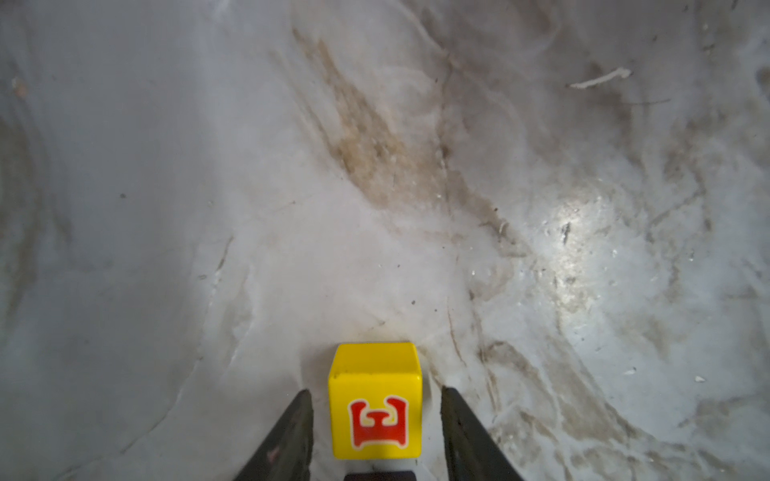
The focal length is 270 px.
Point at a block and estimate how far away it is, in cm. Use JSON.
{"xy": [375, 376], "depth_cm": 8.2}
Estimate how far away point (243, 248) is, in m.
0.094
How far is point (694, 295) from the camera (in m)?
0.096
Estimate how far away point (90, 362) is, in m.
0.103
